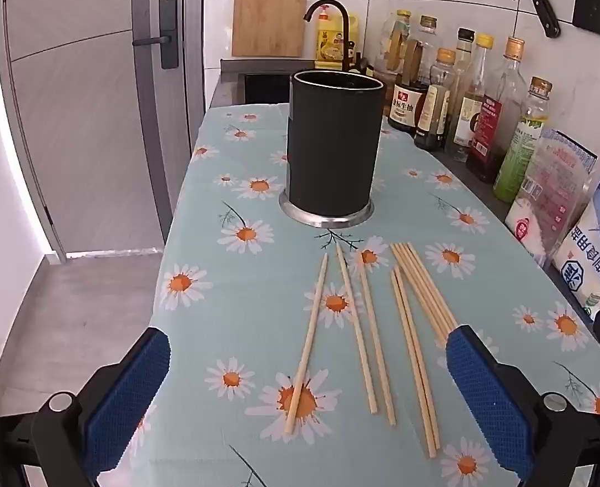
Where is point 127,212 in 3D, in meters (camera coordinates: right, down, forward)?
(-0.812, -0.143, 1.464)

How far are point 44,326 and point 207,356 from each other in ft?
4.909

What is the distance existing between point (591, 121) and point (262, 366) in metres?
0.513

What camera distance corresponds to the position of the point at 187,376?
241mm

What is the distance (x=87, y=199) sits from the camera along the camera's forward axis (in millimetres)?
1375

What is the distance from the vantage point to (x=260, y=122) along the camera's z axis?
2.204ft

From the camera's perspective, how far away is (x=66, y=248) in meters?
1.512

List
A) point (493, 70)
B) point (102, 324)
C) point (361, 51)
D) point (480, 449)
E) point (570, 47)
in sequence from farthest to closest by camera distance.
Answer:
1. point (102, 324)
2. point (361, 51)
3. point (493, 70)
4. point (570, 47)
5. point (480, 449)

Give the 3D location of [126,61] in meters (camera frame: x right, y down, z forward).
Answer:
(-0.664, -0.684, 1.047)

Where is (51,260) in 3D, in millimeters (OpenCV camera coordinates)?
(-1355, 100, 1510)

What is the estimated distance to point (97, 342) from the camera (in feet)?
3.978

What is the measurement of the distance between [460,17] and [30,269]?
6.500 feet

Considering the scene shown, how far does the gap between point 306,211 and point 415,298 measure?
0.164 meters

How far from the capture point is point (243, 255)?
0.356 m

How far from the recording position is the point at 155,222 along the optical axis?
5.023 feet

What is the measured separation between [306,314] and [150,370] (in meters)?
0.215

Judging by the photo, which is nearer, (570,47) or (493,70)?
(570,47)

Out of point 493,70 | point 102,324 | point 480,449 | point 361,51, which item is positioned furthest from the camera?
point 102,324

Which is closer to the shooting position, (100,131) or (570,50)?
(570,50)

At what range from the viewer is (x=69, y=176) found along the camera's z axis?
1280mm

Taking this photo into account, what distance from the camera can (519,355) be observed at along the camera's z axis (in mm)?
258

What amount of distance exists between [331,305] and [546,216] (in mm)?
290

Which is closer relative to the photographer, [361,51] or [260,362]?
[260,362]
